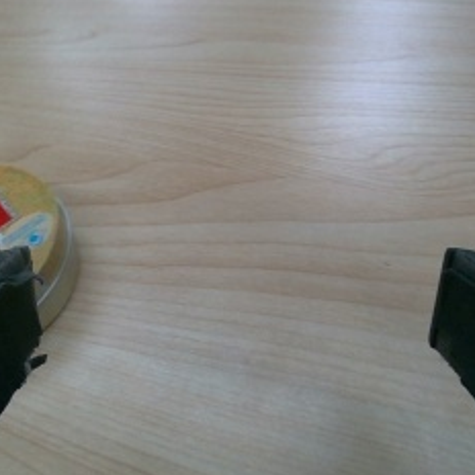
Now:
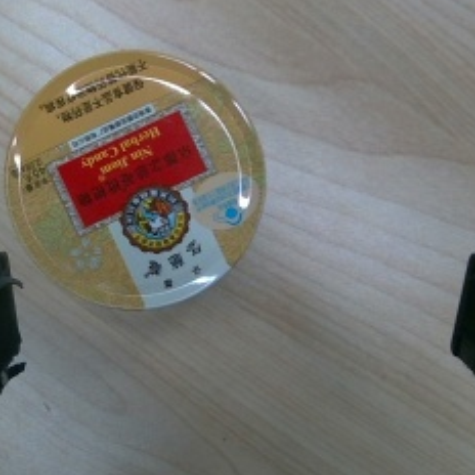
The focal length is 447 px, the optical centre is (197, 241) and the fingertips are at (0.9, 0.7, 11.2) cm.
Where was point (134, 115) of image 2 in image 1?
out of view
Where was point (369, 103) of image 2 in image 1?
[163, 171]
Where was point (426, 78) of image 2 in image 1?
[201, 146]
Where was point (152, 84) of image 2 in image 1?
out of view
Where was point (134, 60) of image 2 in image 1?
out of view
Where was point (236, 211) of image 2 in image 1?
[37, 236]
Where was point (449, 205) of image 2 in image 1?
[252, 210]
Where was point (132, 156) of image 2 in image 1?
out of view
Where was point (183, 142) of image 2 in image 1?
out of view
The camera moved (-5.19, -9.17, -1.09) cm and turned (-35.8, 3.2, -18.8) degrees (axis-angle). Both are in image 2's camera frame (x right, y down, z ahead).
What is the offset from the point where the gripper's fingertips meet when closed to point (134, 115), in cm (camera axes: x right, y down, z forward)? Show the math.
In image 1: out of view, so can't triangulate
Depth by eye ≈ 11.8 cm
Right of the camera = (x − centre x) × depth / focal length = (134 − 197) × 11.8 / 447 = -1.7 cm
Down from the camera = (y − centre y) × depth / focal length = (115 − 241) × 11.8 / 447 = -3.3 cm
Offset = (right, down, depth) − fingertips = (-1.7, -3.3, 11.8) − (0.9, 0.7, 11.2) = (-2.6, -4.0, 0.6) cm
Would closing now pinch that exact spot? no
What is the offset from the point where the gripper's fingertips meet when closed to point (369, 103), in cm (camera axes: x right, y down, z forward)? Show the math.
In image 1: (163, 171)
Lens distortion: small
Corrected for the turn = (163, 171) rotated by (35.8, -3.2, 18.8) degrees = (213, -214)
Parallax in y = -214 − 103 = -317 px
Pixels from centre = -214 − 241 = -455 px
Depth = (focal length × move down − pixels from centre × move ahead) / parallax = (447 × (-9.17) − (-455) × (-1.09)) / (-317) = (-4098.99 − 495.95) / (-317) = -4594.94 / (-317) = 14.5 cm
Right of the camera = (x − centre x) × depth / focal length = (369 − 197) × 14.5 / 447 = 5.6 cm
Down from the camera = (y − centre y) × depth / focal length = (103 − 241) × 14.5 / 447 = -4.5 cm
Offset = (right, down, depth) − fingertips = (5.6, -4.5, 14.5) − (0.9, 0.7, 11.2) = (4.7, -5.2, 3.3) cm
Would closing now pinch that exact spot? no
